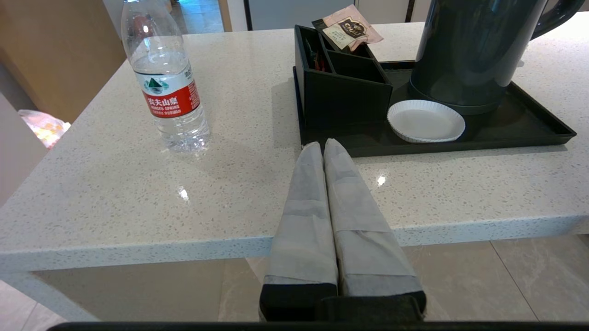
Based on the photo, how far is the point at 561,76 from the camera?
543 mm

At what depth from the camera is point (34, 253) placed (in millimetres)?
317

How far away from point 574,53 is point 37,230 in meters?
0.933

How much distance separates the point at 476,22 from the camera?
37.5cm

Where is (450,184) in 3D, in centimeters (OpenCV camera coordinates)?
(18.2, 1.9, 35.5)

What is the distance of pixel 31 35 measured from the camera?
1.655 m

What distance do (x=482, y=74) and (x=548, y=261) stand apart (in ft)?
4.234

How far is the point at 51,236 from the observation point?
326 millimetres

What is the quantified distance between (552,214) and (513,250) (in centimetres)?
123.6

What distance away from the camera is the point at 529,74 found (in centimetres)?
55.3

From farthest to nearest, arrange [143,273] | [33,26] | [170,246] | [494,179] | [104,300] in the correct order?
1. [33,26]
2. [143,273]
3. [104,300]
4. [494,179]
5. [170,246]

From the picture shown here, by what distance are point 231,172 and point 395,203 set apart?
20.1cm

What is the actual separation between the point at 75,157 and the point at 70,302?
196 mm

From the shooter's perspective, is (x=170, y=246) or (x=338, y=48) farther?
(x=338, y=48)

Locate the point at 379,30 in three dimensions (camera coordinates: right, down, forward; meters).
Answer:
(0.201, -0.335, 0.725)

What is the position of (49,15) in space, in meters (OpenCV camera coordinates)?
(-1.483, -0.921, 1.801)

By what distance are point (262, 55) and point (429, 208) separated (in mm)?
477

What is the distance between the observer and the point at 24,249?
1.037ft

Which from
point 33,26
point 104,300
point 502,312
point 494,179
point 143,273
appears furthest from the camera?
point 33,26

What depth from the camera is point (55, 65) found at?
1840mm

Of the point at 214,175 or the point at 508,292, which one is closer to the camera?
the point at 214,175

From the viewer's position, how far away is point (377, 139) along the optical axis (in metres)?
0.412

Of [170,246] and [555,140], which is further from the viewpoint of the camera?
[555,140]
